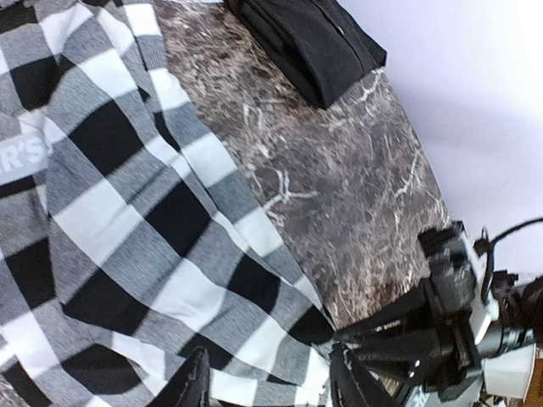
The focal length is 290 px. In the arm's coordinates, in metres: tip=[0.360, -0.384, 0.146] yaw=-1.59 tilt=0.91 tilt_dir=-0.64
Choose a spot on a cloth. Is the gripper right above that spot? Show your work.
Cloth: at (144, 256)
Going straight down, the gripper lands at: (179, 326)
Error right in the image ≈ -0.024 m
Error up in the image ≈ 0.043 m
Image right, in the arm's axes = (cos(yaw), sin(yaw)) = (cos(-1.59), sin(-1.59)) = (-0.019, -1.000)
Image up, in the arm's axes = (-sin(yaw), cos(yaw)) = (1.000, -0.019)
Move = error right × image right + error up × image up = -0.024 × (-0.019, -1.000) + 0.043 × (1.000, -0.019) = (0.043, 0.023) m
Target = tip + move = (0.360, -0.384) + (0.043, 0.023) = (0.403, -0.361) m
Distance to move = √(0.043² + 0.023²) = 0.049 m
Lined up (within 0.02 m)? 0.049 ≥ 0.02, so no
